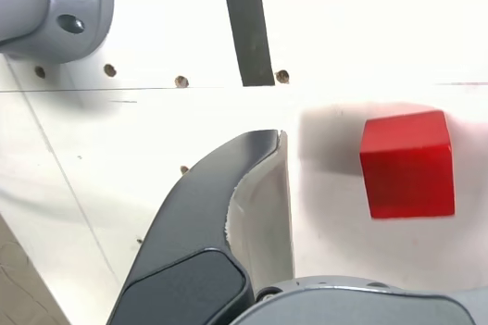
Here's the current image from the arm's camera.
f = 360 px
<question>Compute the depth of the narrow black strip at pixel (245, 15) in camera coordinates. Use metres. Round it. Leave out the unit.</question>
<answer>0.19</answer>
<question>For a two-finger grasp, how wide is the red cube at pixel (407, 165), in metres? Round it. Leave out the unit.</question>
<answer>0.04</answer>
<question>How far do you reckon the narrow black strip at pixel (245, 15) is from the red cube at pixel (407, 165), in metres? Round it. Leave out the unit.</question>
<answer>0.11</answer>
